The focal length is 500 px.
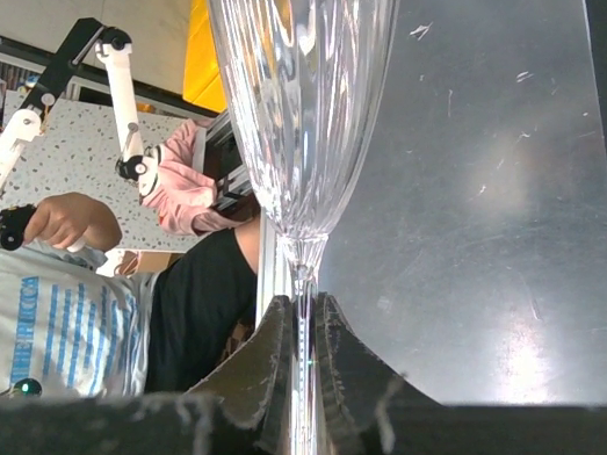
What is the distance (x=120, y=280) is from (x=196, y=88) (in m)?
1.59

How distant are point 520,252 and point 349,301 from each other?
0.20 m

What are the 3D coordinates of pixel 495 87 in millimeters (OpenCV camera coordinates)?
(154, -112, 402)

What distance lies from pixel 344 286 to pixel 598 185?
26.6 centimetres

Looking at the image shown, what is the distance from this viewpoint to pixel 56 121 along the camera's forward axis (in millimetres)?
2268

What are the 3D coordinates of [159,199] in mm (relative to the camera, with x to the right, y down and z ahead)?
(-242, -48, 849)

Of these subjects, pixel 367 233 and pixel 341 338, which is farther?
pixel 367 233

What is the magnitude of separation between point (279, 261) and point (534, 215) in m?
0.36

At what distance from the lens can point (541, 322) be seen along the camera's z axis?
0.33m

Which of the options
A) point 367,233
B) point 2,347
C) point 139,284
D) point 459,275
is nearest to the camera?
point 459,275

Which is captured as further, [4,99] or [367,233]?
[4,99]

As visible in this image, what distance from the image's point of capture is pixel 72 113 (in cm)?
231.4

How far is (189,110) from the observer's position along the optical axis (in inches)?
104.96

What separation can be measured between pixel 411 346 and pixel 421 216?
0.11m

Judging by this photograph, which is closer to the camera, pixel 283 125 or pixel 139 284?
pixel 283 125

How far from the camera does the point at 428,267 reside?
427mm

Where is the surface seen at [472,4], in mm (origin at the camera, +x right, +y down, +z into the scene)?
(149, -196, 441)

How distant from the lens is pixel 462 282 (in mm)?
395

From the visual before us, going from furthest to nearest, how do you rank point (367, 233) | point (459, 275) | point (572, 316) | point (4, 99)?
point (4, 99) → point (367, 233) → point (459, 275) → point (572, 316)

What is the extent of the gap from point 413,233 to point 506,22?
18.9cm

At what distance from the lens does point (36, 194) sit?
215.3 centimetres

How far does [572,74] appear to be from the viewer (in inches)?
13.69

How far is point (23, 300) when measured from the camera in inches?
38.66
